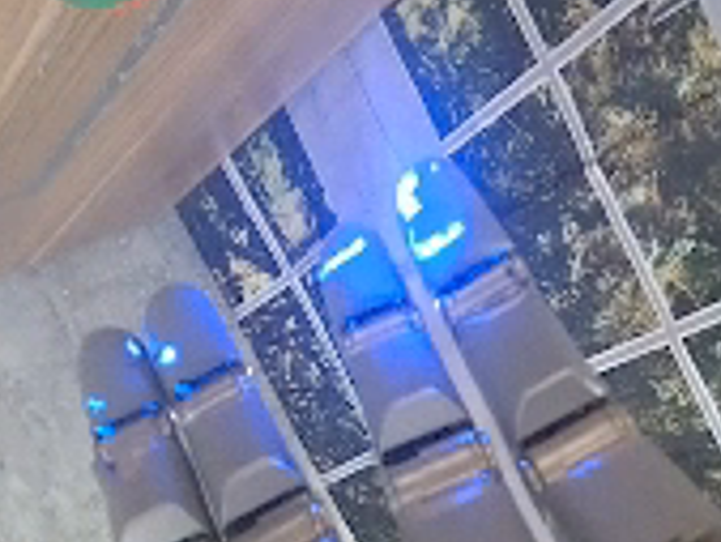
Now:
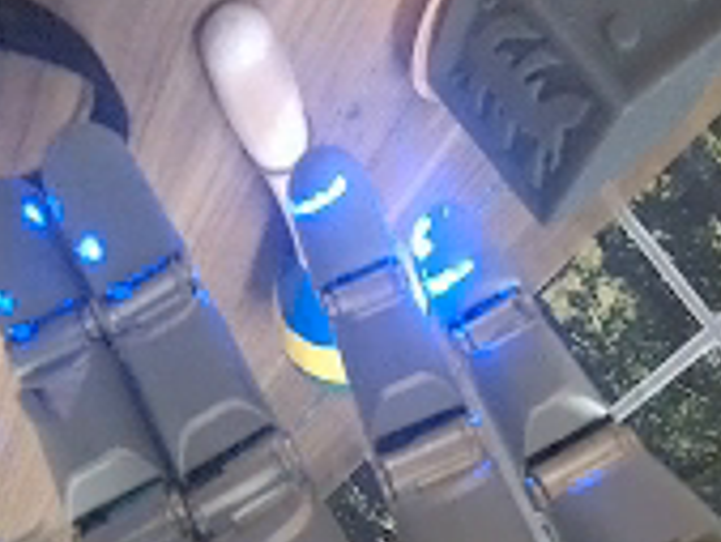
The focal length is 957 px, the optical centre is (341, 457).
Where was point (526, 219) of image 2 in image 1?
out of view
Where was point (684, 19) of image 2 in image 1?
out of view
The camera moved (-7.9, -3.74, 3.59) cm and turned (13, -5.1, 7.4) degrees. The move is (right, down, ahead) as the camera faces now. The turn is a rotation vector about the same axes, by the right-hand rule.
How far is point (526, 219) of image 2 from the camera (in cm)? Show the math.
Match in image 1: out of view, so can't triangulate
Depth ≈ 52.4 cm
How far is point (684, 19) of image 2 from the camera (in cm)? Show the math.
Match in image 1: out of view, so can't triangulate
Depth ≈ 22.6 cm
